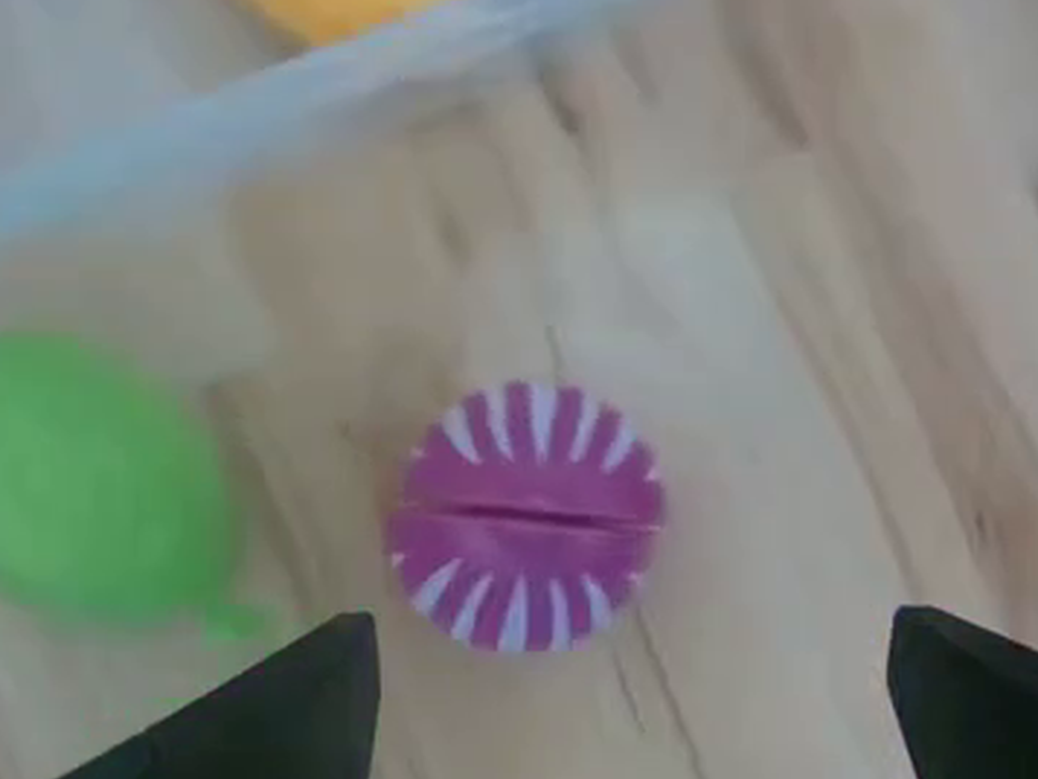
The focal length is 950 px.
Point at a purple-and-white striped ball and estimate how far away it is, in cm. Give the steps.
Position in the image: (527, 518)
Edge pixels: (483, 646), (573, 388)
Apparent span = √((573 - 483)² + (646 - 388)²) = 273 px
True span ≈ 5.3 cm
Distance from the camera = focal length · true span / apparent span = 950 · 5.3 / 273 = 18.4 cm
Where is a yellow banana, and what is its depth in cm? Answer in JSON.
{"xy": [327, 13], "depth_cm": 18.8}
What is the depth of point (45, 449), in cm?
16.8
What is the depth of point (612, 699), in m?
0.22
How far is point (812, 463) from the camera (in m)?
0.22
